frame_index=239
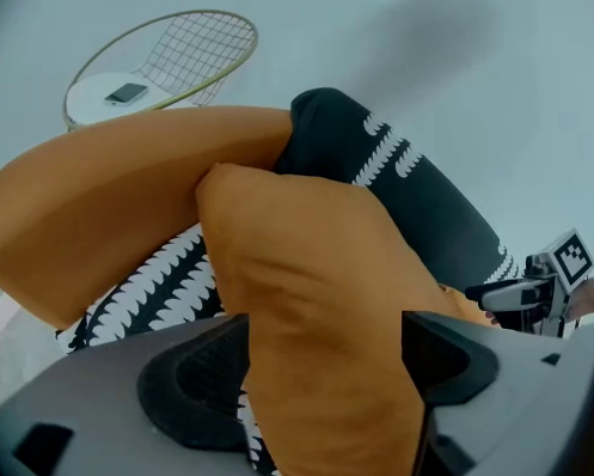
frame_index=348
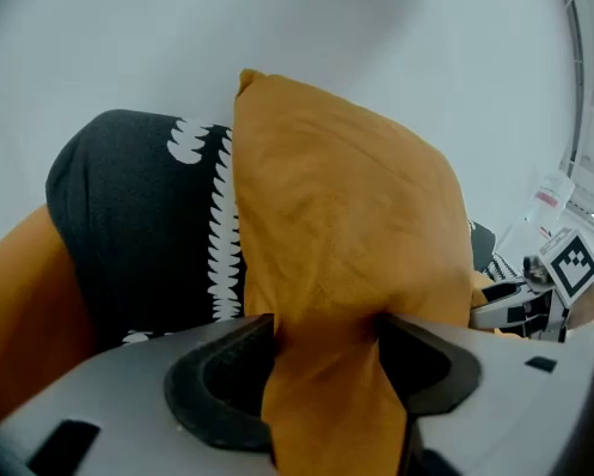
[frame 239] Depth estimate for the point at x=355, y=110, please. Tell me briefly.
Around 38.4 cm.
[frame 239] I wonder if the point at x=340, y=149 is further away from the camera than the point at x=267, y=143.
yes
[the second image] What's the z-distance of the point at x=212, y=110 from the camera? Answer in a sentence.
It's roughly 21.9 cm from the lens.
